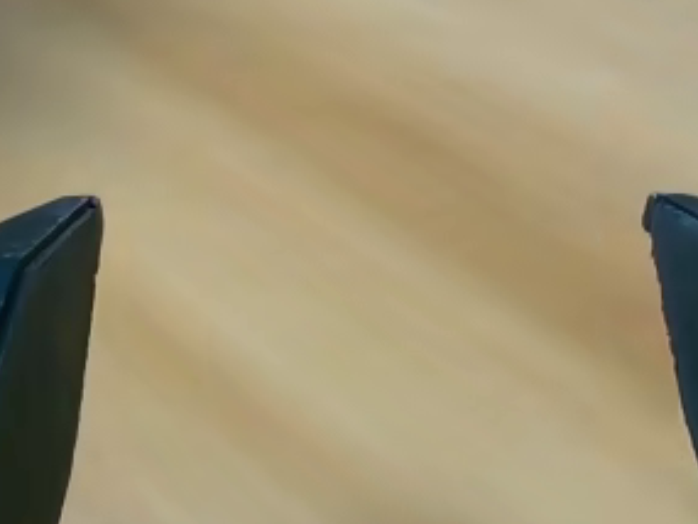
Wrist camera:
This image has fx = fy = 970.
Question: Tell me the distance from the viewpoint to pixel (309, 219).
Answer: Its depth is about 0.277 m.

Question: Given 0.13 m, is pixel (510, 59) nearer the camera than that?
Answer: No.

